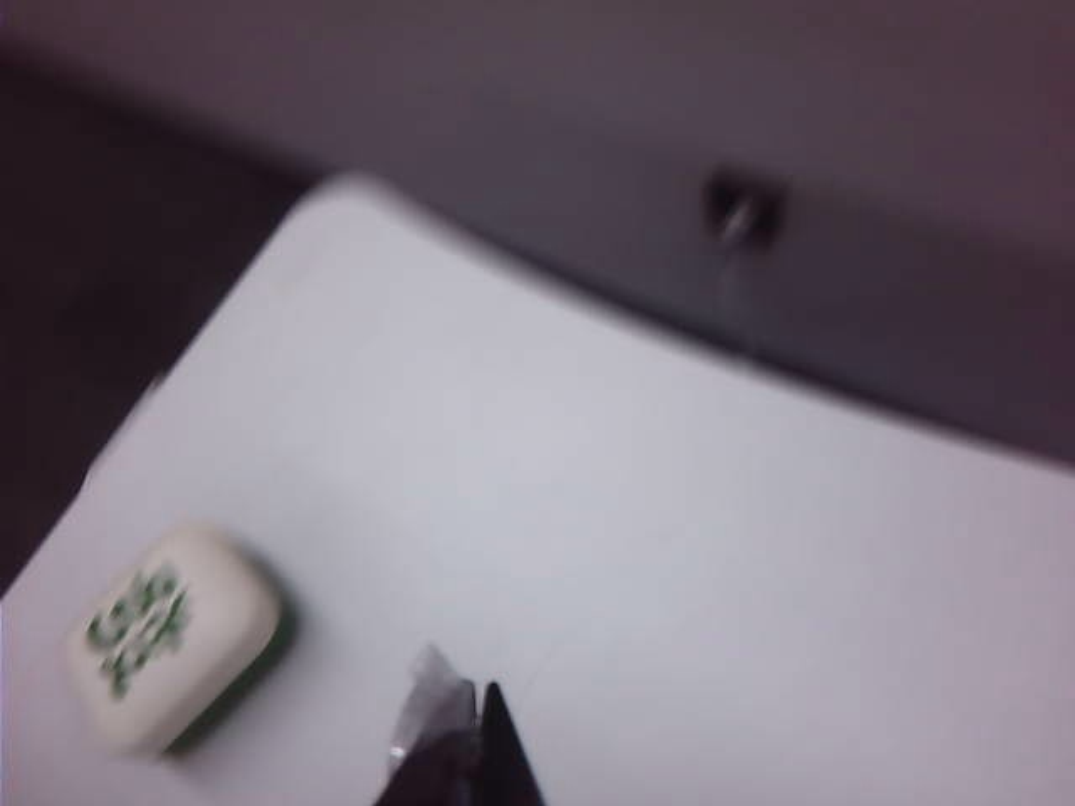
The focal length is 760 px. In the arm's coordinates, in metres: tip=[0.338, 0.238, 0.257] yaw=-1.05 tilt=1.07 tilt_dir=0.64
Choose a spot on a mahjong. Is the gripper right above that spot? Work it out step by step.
Mahjong: pixel (168, 635)
Going straight down, the gripper lands at: (674, 795)
Gap right in the image: about -0.248 m
Gap up in the image: about 0.068 m
Image right, in the arm's axes = (cos(yaw), sin(yaw)) = (cos(-1.05), sin(-1.05)) = (0.498, -0.867)
Image up, in the arm's axes = (-sin(yaw), cos(yaw)) = (0.867, 0.498)
Move = gap right * image right + gap up * image up = -0.248 * (0.498, -0.867) + 0.068 * (0.867, 0.498) = (-0.065, 0.249) m
Goal = tip + move = (0.338, 0.238) + (-0.065, 0.249) = (0.273, 0.487) m
Distance to move = sqrt((-0.065)^2 + 0.249^2) = 0.257 m
Lined up (within 0.02 m)? 0.257 >= 0.02, so no
